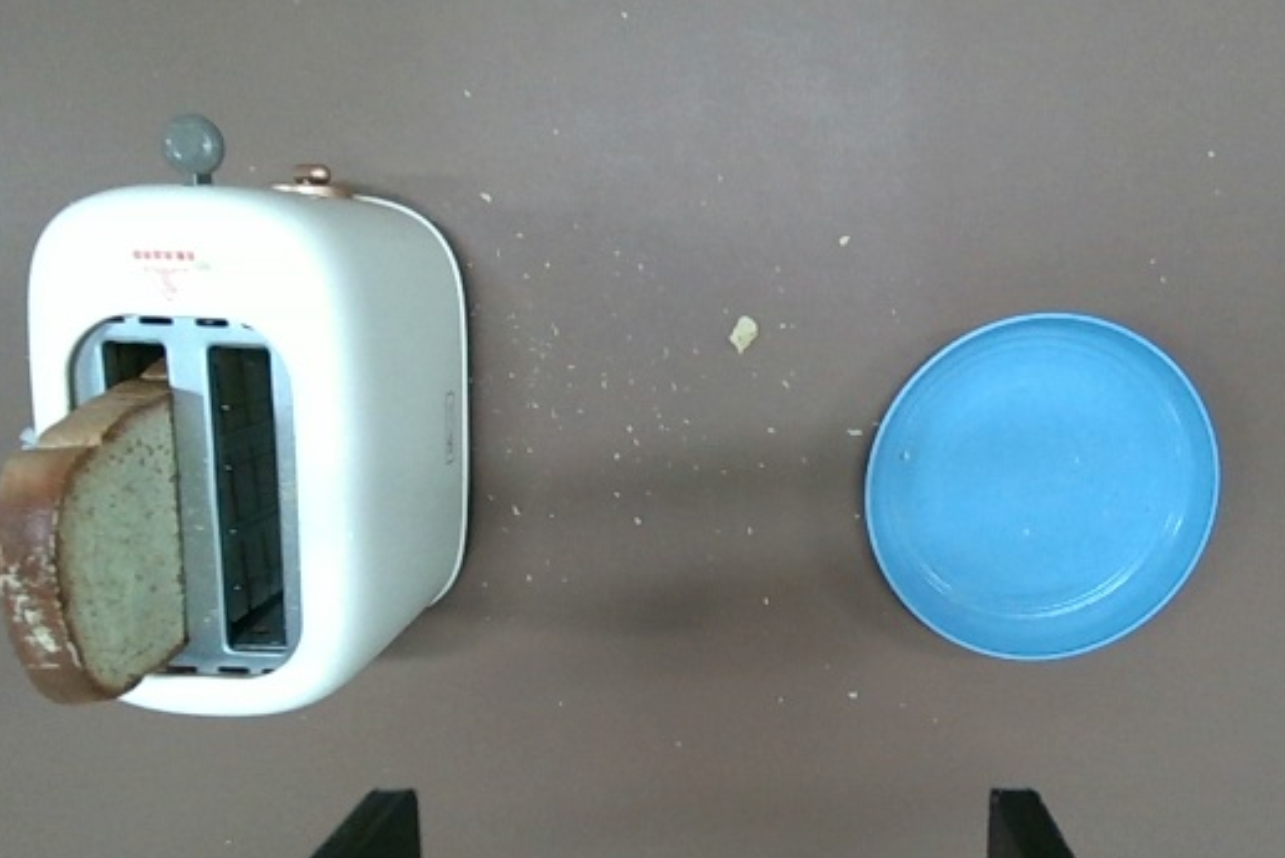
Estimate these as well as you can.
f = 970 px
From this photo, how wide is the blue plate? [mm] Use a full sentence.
The span of the blue plate from edge to edge is 197 mm.
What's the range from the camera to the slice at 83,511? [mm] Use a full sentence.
The distance between the lens and the slice at 83,511 is 330 mm.
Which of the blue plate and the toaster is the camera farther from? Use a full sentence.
Of the blue plate and the toaster, the one sitting further away is the blue plate.
